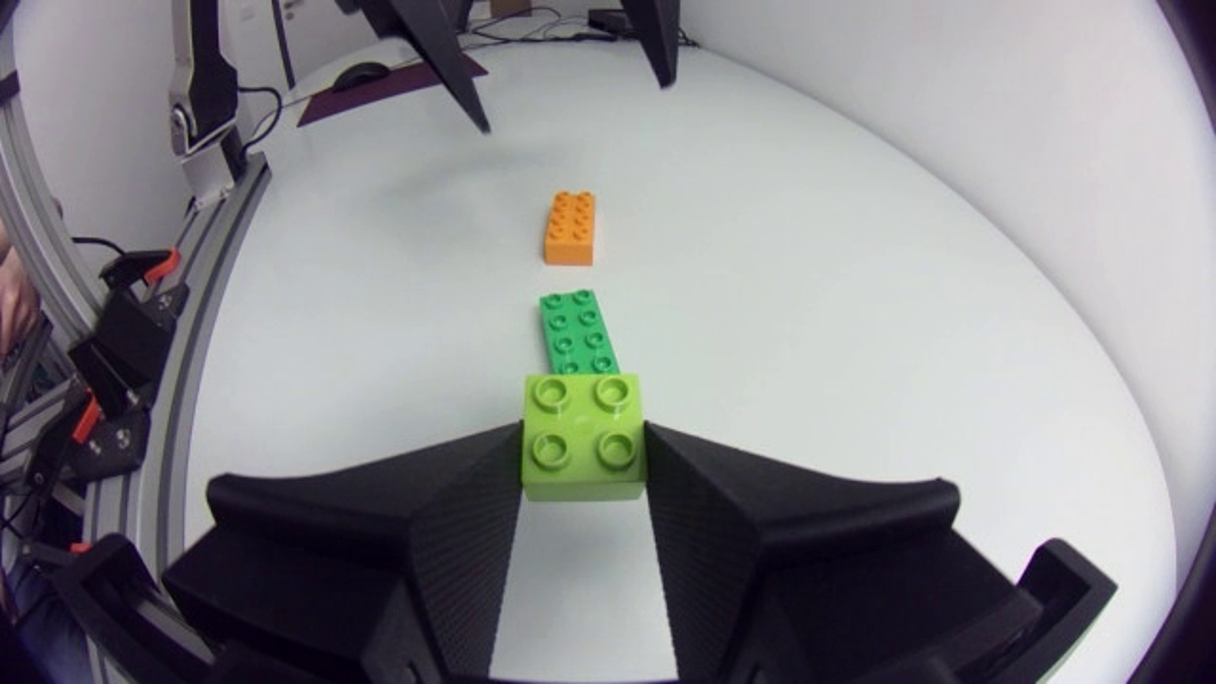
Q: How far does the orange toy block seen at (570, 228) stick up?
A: Its top is 0.9 inches up.
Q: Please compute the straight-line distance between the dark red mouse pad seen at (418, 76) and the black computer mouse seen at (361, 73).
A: The distance is about 5.3 inches.
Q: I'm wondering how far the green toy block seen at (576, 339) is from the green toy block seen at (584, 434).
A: About 4.5 inches.
